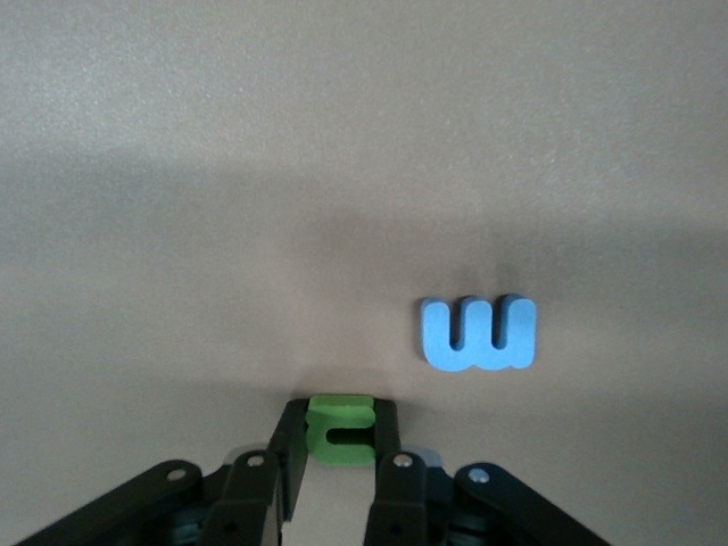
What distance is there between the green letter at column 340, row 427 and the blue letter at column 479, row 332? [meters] approximately 0.056m
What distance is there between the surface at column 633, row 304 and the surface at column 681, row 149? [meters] approximately 0.051m
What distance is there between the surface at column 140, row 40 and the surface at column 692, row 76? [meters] approximately 0.166m
